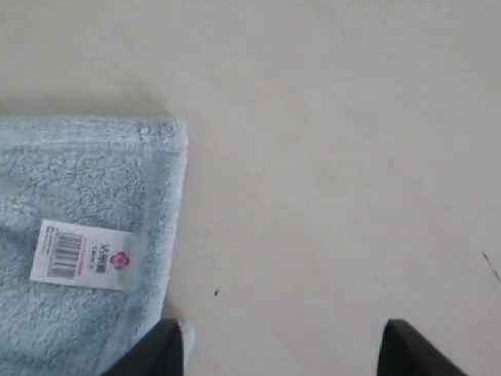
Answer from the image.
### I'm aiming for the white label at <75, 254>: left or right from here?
To grasp the white label at <75, 254>, the jaws have to slide left.

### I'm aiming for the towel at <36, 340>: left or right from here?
To grasp the towel at <36, 340>, the jaws have to slide left.

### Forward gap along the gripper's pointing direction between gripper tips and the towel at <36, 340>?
Ignoring sideways offset, the towel at <36, 340> is ahead of the fingertips along the tool axis by 11.9 centimetres.

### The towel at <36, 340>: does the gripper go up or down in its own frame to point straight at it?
To aim directly at the towel at <36, 340>, the end effector must shift, in its own frame, down.

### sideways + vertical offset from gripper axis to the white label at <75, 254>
The alignment correction needed for the white label at <75, 254> in the gripper frame is 10.7 centimetres to the left and 3.7 centimetres down.

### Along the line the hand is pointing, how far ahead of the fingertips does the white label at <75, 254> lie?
The remaining forward travel before the fingers are even with the white label at <75, 254> is 14.2 centimetres.

